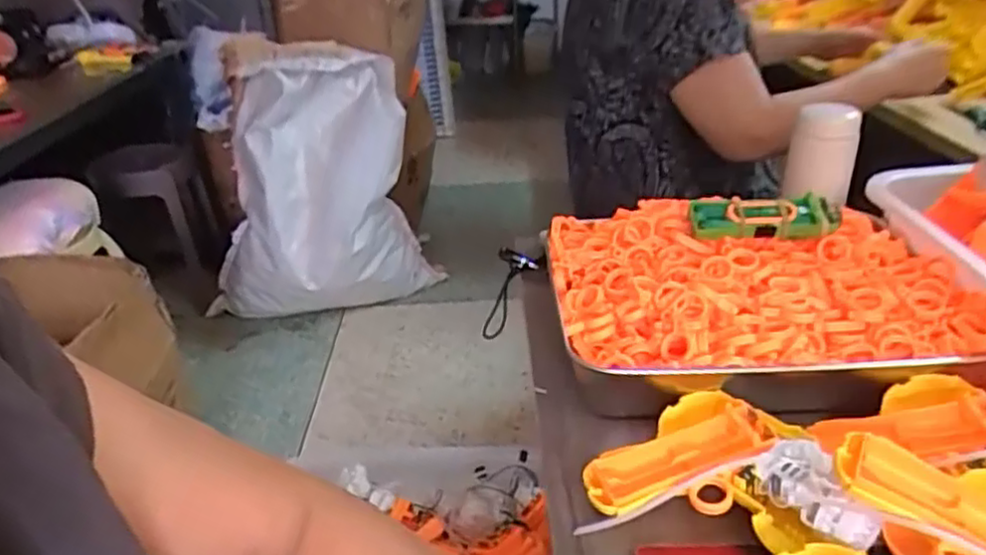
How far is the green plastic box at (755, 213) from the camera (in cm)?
57.3
